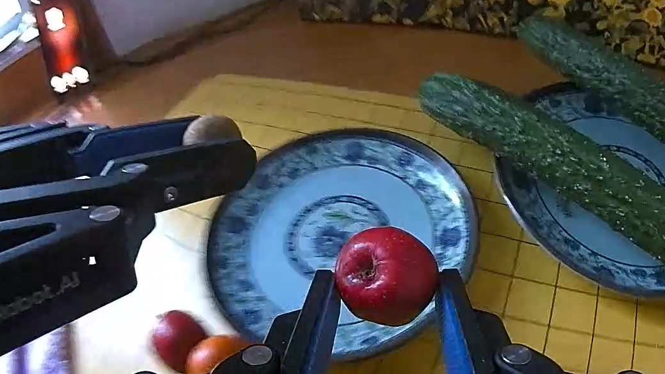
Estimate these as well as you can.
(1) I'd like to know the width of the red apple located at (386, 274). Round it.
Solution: 3 cm
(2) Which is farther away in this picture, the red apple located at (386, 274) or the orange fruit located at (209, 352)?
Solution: The orange fruit
